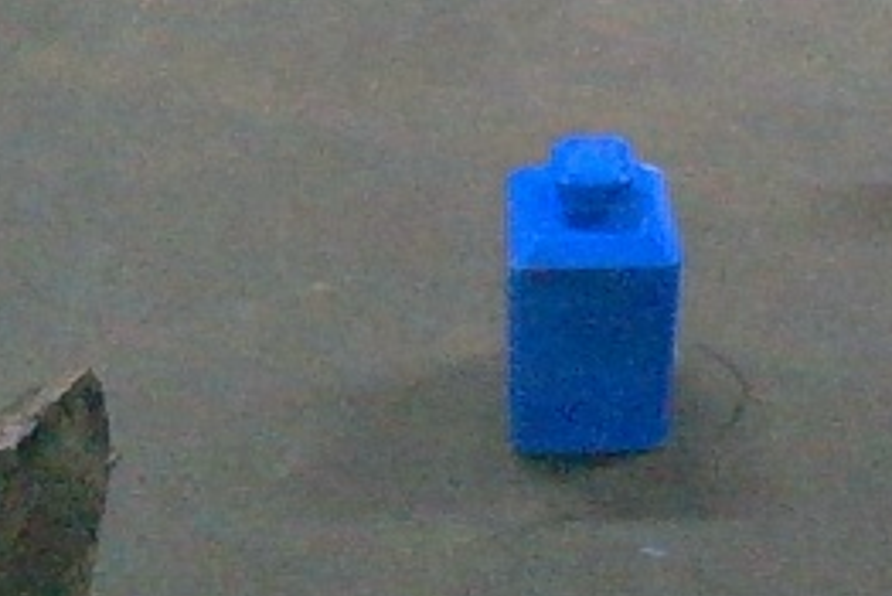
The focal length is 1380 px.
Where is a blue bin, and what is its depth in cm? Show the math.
Location: (594, 240)
Edge pixels: (508, 296), (675, 296)
Size in pixels = 675 - 508 = 167 px
Actual size ≈ 4.5 cm
Distance = focal length · actual size / size in pixels = 1380 · 4.5 / 167 = 37.2 cm
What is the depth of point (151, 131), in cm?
55.8
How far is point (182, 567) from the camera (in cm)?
36.7
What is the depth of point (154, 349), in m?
0.441
